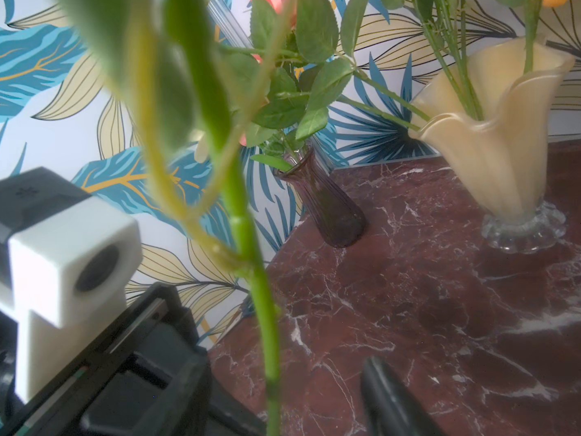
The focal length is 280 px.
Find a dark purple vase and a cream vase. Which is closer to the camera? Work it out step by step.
Dark purple vase: at (337, 216), depth ≈ 57.9 cm
Cream vase: at (493, 151), depth ≈ 28.5 cm
Depths: 28.5 < 57.9
Answer: cream vase
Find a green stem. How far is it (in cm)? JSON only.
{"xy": [531, 40], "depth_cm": 28.3}
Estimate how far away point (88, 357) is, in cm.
12.8
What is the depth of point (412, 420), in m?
0.065
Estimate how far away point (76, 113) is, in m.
0.558
